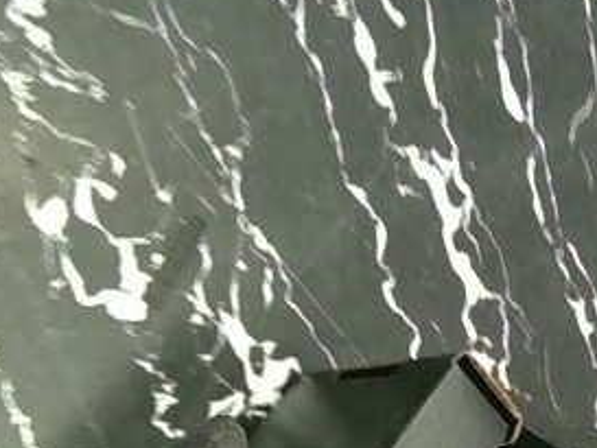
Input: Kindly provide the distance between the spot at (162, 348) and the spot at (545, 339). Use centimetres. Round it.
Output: It's about 17 cm.
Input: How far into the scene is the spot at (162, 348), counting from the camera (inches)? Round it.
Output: 11 in from the camera.
